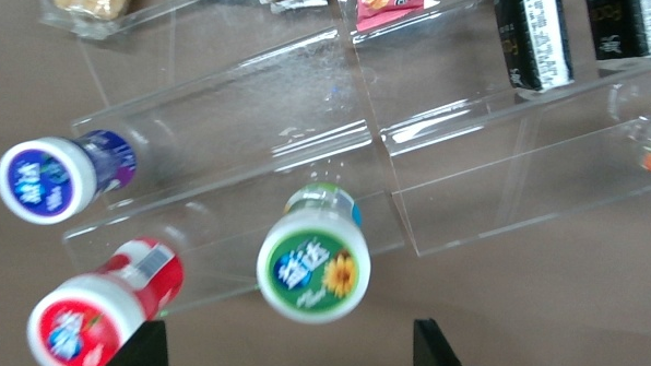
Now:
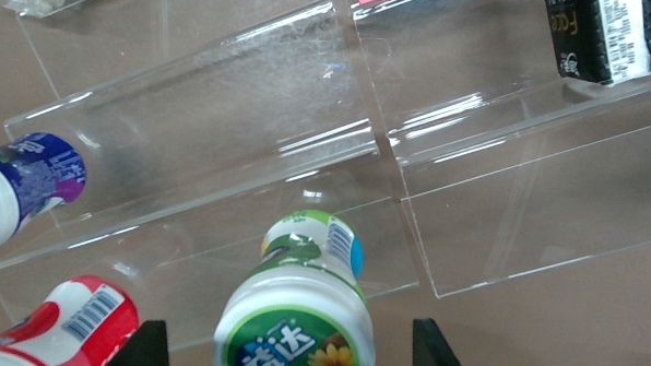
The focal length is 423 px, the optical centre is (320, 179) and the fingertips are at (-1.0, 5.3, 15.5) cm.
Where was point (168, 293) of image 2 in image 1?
[209, 251]
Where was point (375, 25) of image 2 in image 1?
[370, 48]
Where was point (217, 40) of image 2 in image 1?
[244, 59]
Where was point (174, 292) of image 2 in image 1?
[213, 250]
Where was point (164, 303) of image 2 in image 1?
[205, 259]
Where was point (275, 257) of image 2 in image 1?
[299, 205]
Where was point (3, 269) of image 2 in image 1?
[76, 235]
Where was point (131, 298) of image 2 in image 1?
[179, 255]
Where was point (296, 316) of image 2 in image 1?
[317, 235]
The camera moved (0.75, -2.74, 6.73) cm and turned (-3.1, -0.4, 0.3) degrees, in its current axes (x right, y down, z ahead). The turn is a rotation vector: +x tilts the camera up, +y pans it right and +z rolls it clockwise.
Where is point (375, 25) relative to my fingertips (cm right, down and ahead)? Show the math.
Match in image 1: (370, 48)
Lens distortion: small
Without the rotation = (370, 48) rotated by (3.1, 0.4, -0.3) degrees = (373, 22)
Disparity in y = 22 - 25 = -3 px, too small to triangulate
Estimated depth ≈ 32.5 cm
Right of the camera = (x - centre x) * depth / focal length = (375 - 320) * 32.5 / 423 = 4.2 cm
Down from the camera = (y - centre y) * depth / focal length = (25 - 179) * 32.5 / 423 = -11.8 cm
Offset = (right, down, depth) - fingertips = (4.2, -11.8, 32.5) - (-1.0, 5.3, 15.5) = (5.2, -17.1, 17.0) cm
If I closed now, would that point be between the fingertips? no
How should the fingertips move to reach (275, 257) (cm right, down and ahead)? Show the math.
Match in image 1: (299, 205)
Lens distortion: small
Without the rotation = (299, 205) rotated by (3.1, 0.4, -0.3) degrees = (302, 182)
Disparity in y = 182 - 257 = -75 px
Pixels from centre = 182 - 179 = 3 px
Depth = (focal length * move down - pixels from centre * move ahead) / disparity = (423 * (-2.74) - 3 * 6.73) / (-75) = (-1159.02 - 20.19) / (-75) = -1179.21 / (-75) = 15.7 cm
Right of the camera = (x - centre x) * depth / focal length = (275 - 320) * 15.7 / 423 = -1.7 cm
Down from the camera = (y - centre y) * depth / focal length = (257 - 179) * 15.7 / 423 = 2.9 cm
Offset = (right, down, depth) - fingertips = (-1.7, 2.9, 15.7) - (-1.0, 5.3, 15.5) = (-0.7, -2.4, 0.2) cm
If I closed now, would that point be between the fingertips? no
